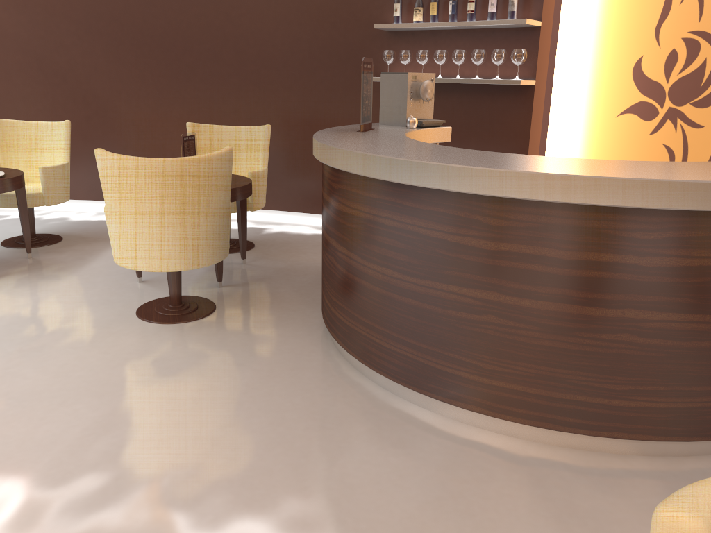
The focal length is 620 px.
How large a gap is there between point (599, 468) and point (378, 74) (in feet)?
13.3

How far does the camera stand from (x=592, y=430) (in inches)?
93.8

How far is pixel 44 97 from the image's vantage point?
6.25 metres

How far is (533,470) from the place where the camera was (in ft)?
7.60

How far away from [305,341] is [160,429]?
1.05m

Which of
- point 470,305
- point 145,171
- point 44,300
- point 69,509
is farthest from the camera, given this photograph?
point 44,300

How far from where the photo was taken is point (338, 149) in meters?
2.78

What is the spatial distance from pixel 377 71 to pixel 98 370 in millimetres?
3632

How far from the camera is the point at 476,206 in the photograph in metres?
2.32

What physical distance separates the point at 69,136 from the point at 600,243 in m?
4.53

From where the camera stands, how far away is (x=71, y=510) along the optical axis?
206 cm

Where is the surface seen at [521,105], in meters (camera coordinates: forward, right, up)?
(4.85, 1.31, 1.27)

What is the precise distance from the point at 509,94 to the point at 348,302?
9.04 feet

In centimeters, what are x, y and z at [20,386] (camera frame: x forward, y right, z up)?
(286, -156, -56)

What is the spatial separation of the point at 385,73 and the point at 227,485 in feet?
9.39

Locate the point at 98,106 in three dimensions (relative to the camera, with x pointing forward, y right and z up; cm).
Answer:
(624, -260, 162)

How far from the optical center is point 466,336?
8.14 feet

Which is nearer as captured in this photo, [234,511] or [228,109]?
[234,511]

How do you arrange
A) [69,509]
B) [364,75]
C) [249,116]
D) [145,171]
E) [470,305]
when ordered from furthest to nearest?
[249,116] → [364,75] → [145,171] → [470,305] → [69,509]

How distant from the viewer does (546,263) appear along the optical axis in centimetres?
226

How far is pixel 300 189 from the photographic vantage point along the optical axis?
608 centimetres

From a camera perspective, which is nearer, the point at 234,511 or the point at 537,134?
the point at 234,511

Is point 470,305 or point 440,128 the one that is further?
point 440,128
